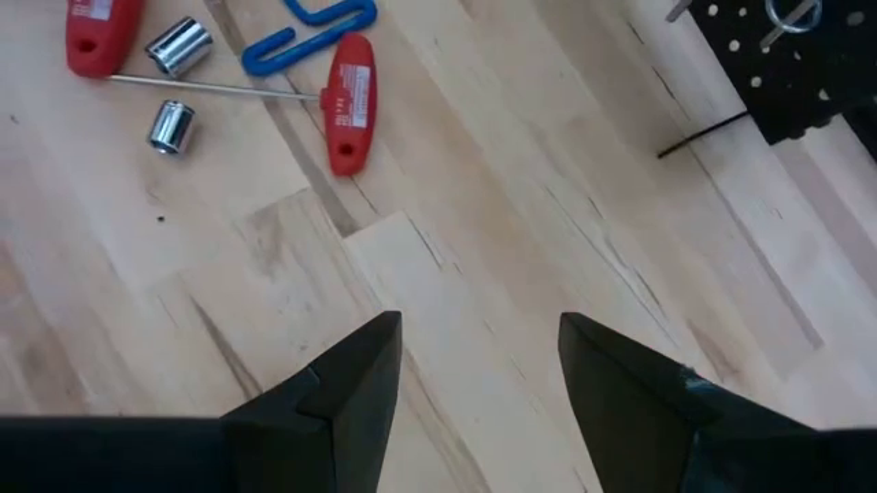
Prompt: If the gripper swept sideways toward the metal shaft at (x=244, y=91), which of its sides, right or left, would the gripper reach last, as seen from the camera?
A. left B. right
Response: A

Prompt: Stitching this image onto the right end of a panorama, would the metal shaft at (x=244, y=91) sit nearer the stitch line than the far edge?
A. yes B. no
Response: A

